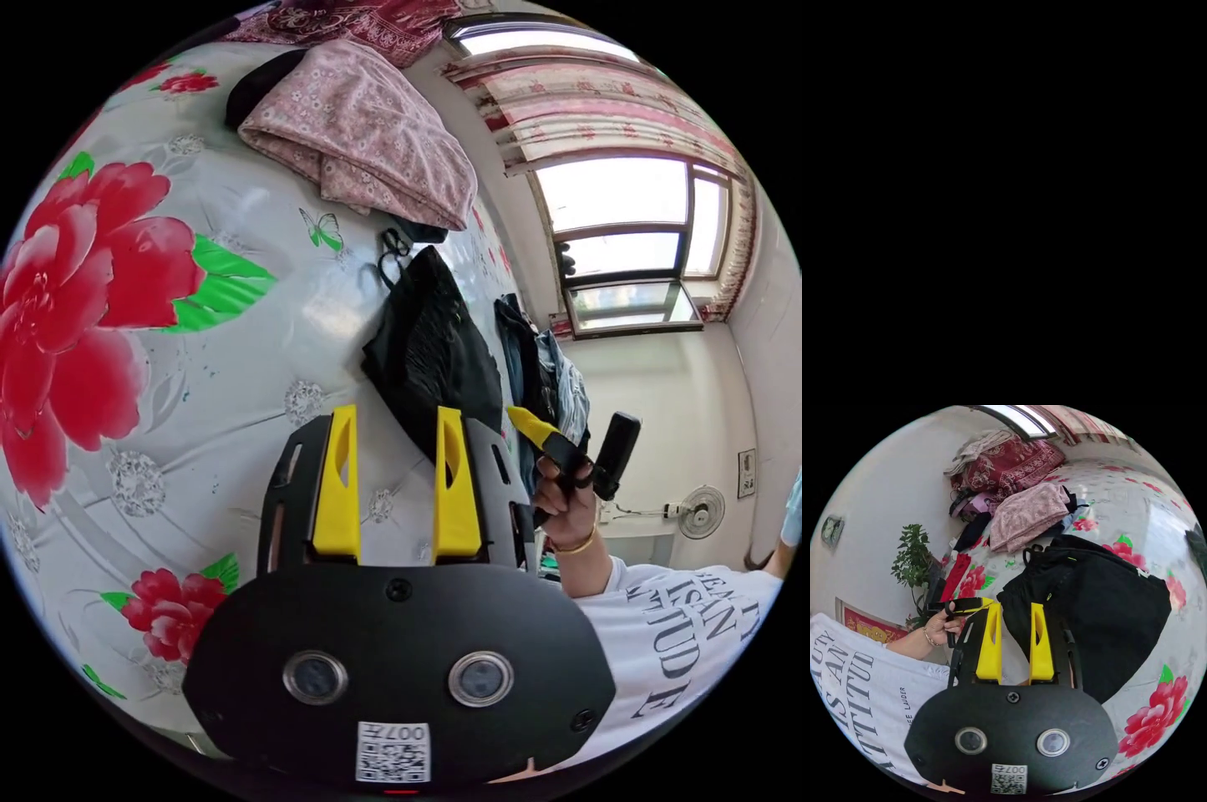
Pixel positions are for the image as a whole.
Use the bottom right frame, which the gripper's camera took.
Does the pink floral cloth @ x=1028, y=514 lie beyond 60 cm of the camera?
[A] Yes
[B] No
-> B
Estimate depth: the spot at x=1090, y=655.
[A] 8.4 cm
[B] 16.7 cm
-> B
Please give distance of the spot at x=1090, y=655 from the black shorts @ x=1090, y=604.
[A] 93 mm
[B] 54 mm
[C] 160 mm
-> A
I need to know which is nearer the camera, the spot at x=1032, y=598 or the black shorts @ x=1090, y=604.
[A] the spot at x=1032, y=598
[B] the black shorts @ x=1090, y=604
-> B
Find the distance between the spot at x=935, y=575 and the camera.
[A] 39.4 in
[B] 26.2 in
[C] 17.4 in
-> B
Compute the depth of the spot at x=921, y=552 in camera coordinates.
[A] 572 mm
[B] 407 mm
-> A
